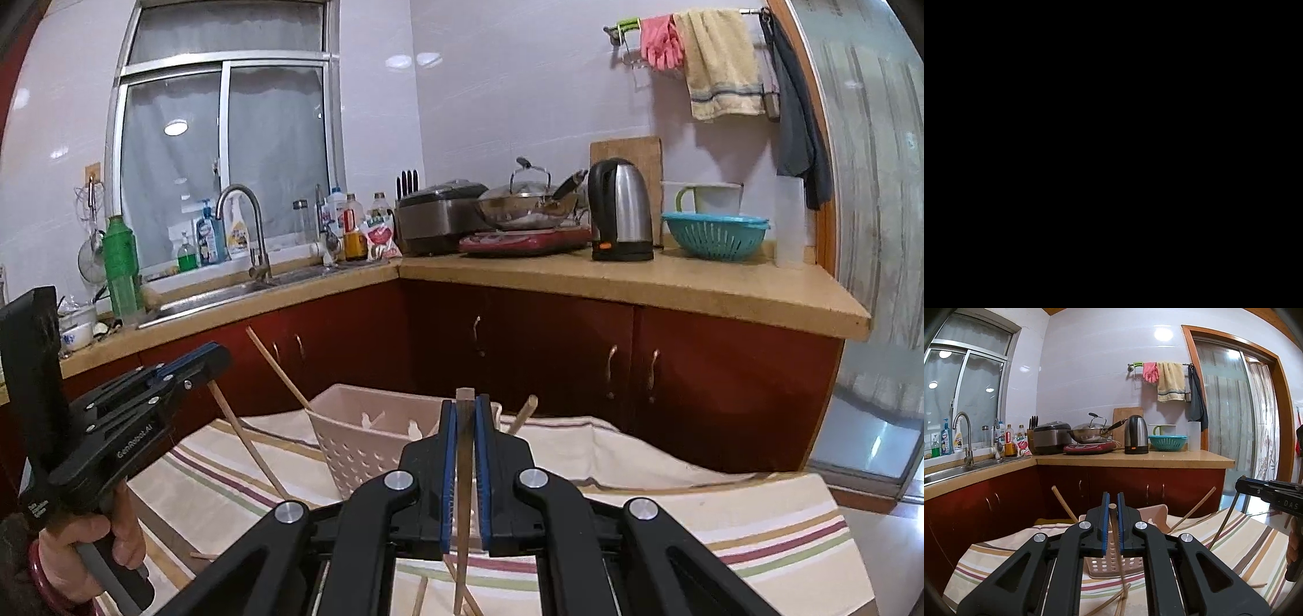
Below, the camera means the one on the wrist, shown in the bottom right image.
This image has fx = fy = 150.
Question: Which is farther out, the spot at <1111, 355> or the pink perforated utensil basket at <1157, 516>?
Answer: The spot at <1111, 355>.

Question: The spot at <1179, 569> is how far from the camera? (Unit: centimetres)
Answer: 5.1 cm.

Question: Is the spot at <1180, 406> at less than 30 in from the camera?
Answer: No.

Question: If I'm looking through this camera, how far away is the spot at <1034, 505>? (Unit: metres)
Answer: 0.794 m.

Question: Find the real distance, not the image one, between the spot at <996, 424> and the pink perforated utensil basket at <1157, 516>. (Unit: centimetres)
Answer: 129.0 cm.

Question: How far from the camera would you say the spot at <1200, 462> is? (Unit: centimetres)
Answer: 58.2 cm.

